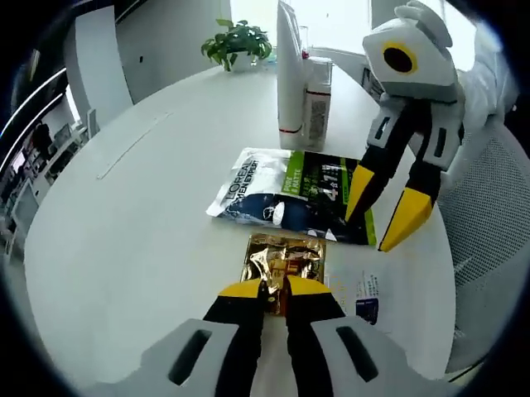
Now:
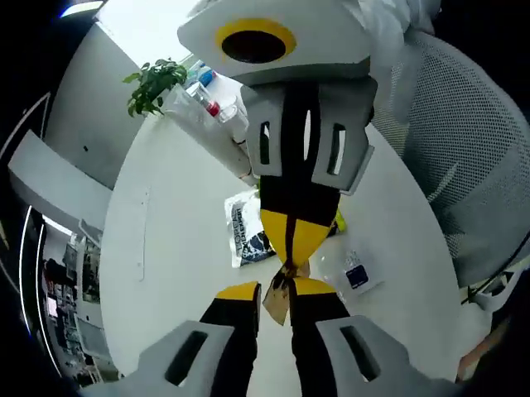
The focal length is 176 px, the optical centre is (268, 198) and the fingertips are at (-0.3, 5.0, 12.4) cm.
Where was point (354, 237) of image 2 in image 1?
[380, 261]
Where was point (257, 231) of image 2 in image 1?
[264, 189]
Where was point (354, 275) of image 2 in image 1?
[365, 307]
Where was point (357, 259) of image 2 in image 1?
[375, 289]
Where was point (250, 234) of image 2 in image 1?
[253, 189]
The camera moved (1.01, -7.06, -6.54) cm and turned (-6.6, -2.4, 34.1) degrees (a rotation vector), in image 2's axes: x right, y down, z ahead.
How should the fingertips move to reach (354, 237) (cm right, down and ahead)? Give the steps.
Match in image 1: (380, 261)
Lens distortion: too large to triangulate
Estimated depth: about 18.6 cm
Right of the camera: about 10.2 cm
Down from the camera: about 4.7 cm
From the fingertips = (right, down, depth) - fingertips = (10.2, 4.7, 18.6) - (-0.3, 5.0, 12.4) = (10.5, -0.3, 6.2) cm
Is that point where the fingertips would close? no
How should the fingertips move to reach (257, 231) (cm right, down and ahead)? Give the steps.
Match in image 1: (264, 189)
Lens distortion: small
Corrected for the turn = (264, 189) rotated by (6.6, 2.4, -34.1) degrees = (261, 171)
Shift in y = 171 - 231 = -60 px
Pixels from centre = 171 - 198 = -27 px
Depth = (focal length * move down - pixels from centre * move ahead) / shift = (176 * (-7.06) - (-27) * (-6.54)) / (-60) = (-1242.56 - 176.58) / (-60) = -1419.14 / (-60) = 23.7 cm
Right of the camera = (x - centre x) * depth / focal length = (257 - 268) * 23.7 / 176 = -1.5 cm
Down from the camera = (y - centre y) * depth / focal length = (231 - 198) * 23.7 / 176 = 4.4 cm
From the fingertips = (right, down, depth) - fingertips = (-1.5, 4.4, 23.7) - (-0.3, 5.0, 12.4) = (-1.2, -0.6, 11.3) cm
Is that point where the fingertips would close? no
